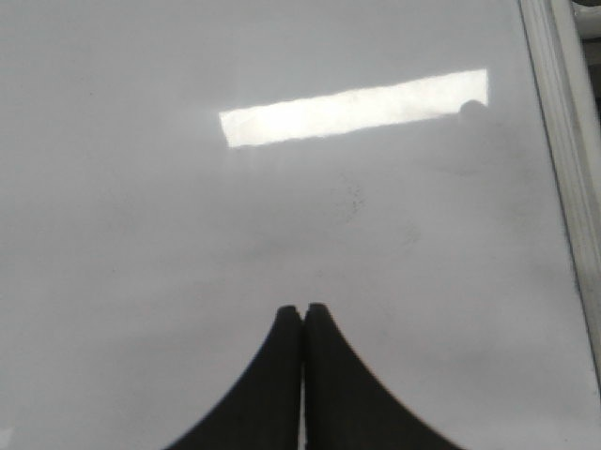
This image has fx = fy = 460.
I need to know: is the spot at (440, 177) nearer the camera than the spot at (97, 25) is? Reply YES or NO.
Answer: YES.
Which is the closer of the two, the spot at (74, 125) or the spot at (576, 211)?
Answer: The spot at (576, 211).
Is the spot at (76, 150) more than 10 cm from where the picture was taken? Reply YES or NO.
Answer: YES.
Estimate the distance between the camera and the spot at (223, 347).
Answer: ~19.1 cm.
